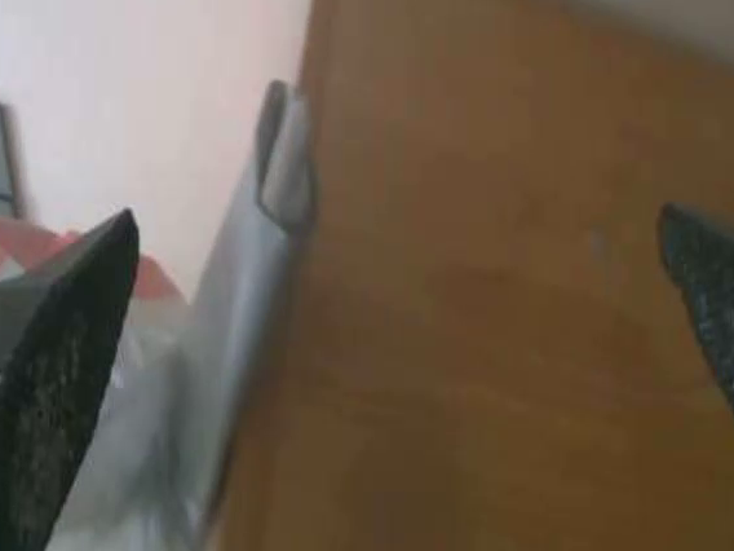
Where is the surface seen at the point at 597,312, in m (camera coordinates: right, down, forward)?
(0.108, 0.013, 0.300)

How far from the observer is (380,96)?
1.071 feet

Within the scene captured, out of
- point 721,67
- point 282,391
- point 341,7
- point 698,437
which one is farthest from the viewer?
point 721,67

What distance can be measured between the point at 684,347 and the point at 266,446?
0.674 feet

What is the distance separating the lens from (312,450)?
22.9 cm

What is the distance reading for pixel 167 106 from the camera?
504mm

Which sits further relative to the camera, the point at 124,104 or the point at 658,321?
the point at 124,104

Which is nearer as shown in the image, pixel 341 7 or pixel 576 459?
pixel 576 459

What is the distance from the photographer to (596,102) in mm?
379

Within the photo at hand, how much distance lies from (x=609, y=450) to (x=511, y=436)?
0.146ft

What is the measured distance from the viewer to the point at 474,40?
374mm

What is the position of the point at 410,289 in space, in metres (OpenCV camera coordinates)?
(0.018, 0.004, 0.275)

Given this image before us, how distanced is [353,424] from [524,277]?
0.106m

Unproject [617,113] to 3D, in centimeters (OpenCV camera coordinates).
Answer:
(15.1, -7.4, 38.0)

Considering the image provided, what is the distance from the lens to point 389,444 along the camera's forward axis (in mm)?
239

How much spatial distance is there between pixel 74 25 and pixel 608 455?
0.429 meters

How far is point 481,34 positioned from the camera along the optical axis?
0.379 metres

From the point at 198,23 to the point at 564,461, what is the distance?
1.132 feet

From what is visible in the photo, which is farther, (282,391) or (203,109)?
(203,109)

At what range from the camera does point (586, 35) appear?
41.2 cm

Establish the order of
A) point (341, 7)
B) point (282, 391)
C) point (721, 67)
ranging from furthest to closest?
1. point (721, 67)
2. point (341, 7)
3. point (282, 391)

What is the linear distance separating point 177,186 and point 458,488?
0.395 metres

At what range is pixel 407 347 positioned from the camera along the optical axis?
0.261 meters
